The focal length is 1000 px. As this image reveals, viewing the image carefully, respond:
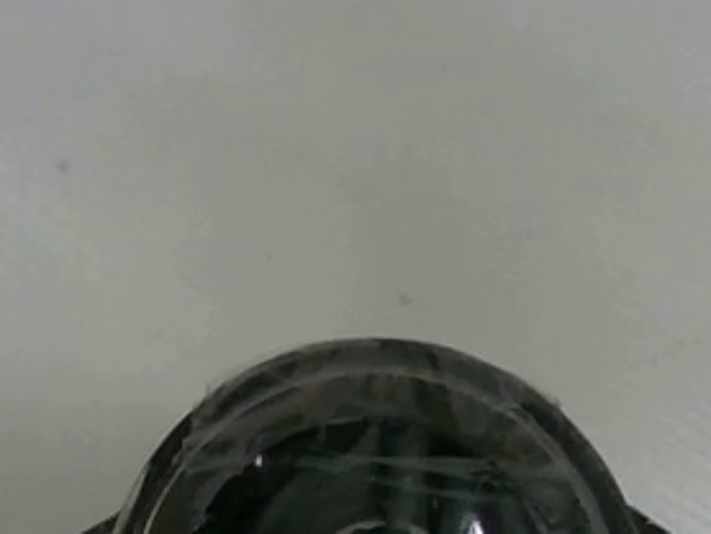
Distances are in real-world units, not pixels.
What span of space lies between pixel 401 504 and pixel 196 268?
0.534ft

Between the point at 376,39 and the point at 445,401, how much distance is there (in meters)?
0.18

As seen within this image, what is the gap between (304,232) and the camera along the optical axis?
0.869 feet

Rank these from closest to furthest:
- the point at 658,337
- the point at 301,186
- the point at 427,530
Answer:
the point at 427,530
the point at 658,337
the point at 301,186

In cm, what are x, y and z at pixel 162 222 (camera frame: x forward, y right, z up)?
(26.9, -5.0, 1.1)

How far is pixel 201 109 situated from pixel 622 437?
14.0 cm

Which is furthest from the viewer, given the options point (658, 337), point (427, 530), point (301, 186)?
point (301, 186)

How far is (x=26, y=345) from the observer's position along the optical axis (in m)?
0.26

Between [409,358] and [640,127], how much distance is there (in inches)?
6.65

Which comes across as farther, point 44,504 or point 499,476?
point 44,504

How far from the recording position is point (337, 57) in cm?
27.9

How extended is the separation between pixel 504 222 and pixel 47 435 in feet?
0.42

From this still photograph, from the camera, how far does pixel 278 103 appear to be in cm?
27.7

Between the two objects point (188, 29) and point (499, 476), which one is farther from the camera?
point (188, 29)

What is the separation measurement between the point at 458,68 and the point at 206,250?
0.270 feet

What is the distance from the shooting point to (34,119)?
282 millimetres

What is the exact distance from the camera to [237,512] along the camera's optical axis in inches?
4.44

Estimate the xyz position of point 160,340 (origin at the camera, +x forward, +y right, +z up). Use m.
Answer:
(0.259, -0.050, -0.019)

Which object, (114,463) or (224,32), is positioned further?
(224,32)

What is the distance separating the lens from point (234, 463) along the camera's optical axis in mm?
115

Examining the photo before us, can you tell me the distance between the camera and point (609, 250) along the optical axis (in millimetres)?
256

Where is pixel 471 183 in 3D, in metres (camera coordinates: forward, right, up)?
(0.265, 0.030, 0.021)

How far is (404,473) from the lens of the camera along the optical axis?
0.366ft
